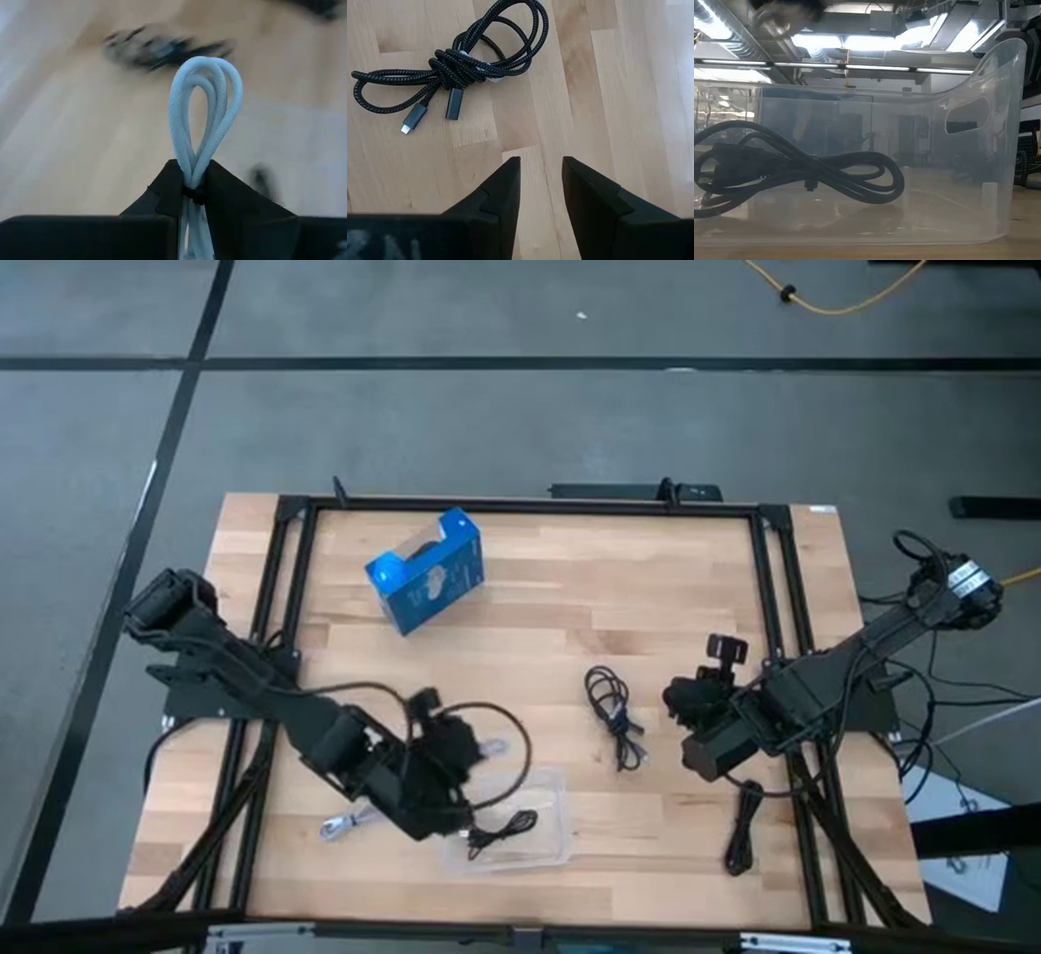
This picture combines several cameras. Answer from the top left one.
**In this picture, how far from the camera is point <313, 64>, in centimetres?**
35.9 centimetres

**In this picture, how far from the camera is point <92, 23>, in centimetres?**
41.0 centimetres

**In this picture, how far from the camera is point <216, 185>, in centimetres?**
8.0 centimetres

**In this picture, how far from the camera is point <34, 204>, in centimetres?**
27.3 centimetres

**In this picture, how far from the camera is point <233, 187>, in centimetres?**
7.7 centimetres

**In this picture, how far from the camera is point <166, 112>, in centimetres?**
32.6 centimetres

